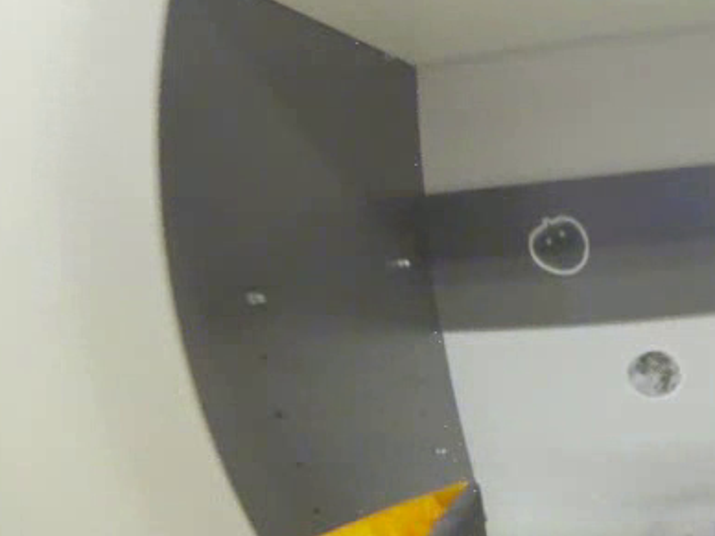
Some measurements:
[request] Point (321,297) is how far from the camera?
(1) 34.3 cm (2) 60.5 cm
[reply] (1) 34.3 cm
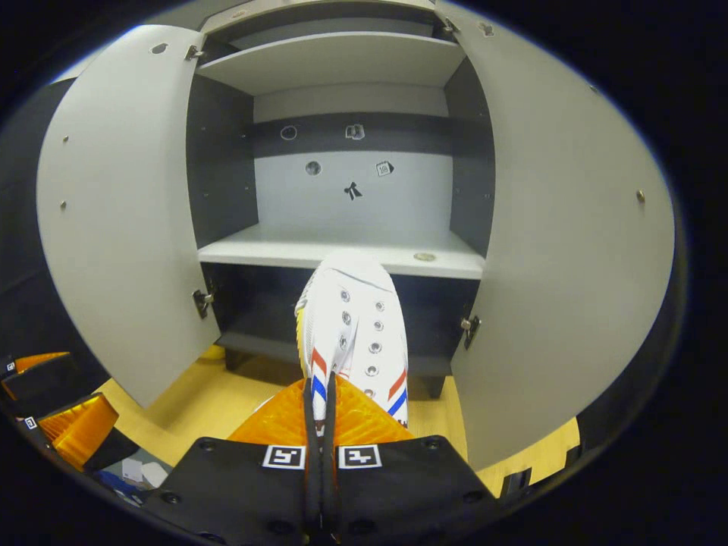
[request] The white canvas sneaker near (354,326) is how far from the camera?
(1) 8.6 cm (2) 16.2 cm (3) 2.4 cm (4) 4.6 cm
[reply] (2) 16.2 cm
